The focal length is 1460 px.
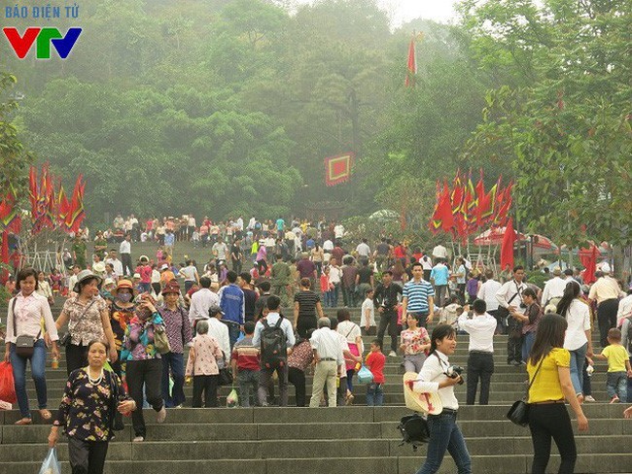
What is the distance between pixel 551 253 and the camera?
150ft

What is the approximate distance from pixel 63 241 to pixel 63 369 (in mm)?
16680

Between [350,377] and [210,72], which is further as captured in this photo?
[210,72]

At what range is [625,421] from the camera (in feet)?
55.0

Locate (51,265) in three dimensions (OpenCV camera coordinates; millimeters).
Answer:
(-6547, 709, 36188)

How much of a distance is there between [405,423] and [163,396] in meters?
5.77

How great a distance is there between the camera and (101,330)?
15.2 meters

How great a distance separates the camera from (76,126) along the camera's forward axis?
209 ft

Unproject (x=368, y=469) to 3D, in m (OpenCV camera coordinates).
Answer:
(0.56, 2.46, 15.50)

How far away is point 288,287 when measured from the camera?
29.3m

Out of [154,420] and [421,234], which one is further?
[421,234]

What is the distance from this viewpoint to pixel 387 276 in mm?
22484

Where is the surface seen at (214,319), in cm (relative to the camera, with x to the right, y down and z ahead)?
(-127, 103, 1833)

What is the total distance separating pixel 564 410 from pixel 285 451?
514cm

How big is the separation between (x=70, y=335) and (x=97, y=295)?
52cm

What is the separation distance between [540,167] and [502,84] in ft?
71.1

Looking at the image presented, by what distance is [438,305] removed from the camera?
30.5m

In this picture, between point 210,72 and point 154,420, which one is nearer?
point 154,420

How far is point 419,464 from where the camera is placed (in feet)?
50.6

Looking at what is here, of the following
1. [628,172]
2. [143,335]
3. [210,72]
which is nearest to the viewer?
[143,335]

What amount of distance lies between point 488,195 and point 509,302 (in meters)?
15.3

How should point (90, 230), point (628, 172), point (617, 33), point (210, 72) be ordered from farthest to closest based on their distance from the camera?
point (210, 72)
point (90, 230)
point (617, 33)
point (628, 172)

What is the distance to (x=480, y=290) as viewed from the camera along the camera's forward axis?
2391 centimetres
